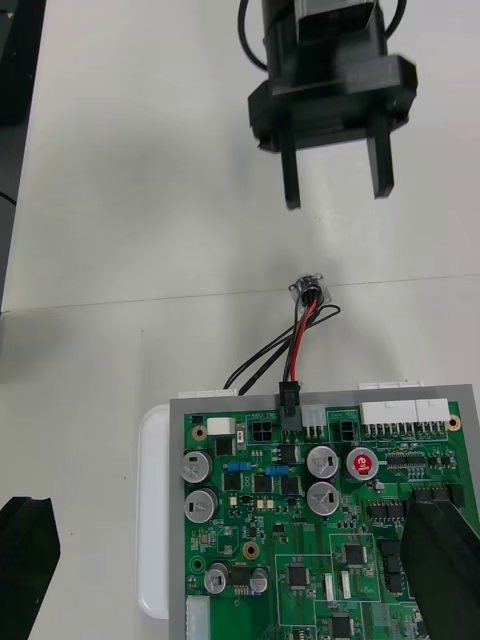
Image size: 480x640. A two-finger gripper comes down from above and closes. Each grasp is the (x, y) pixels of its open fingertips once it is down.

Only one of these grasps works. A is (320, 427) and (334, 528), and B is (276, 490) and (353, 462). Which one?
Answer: A

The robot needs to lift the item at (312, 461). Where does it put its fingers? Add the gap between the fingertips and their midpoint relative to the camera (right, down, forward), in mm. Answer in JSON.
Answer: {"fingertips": [[320, 422], [324, 534]], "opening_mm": 63, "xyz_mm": [52, 93, 232]}

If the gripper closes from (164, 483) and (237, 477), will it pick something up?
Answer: Yes

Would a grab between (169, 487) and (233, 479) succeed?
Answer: Yes

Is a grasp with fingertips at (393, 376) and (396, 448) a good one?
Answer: Yes

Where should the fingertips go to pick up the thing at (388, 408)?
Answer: [[397, 362], [404, 462]]

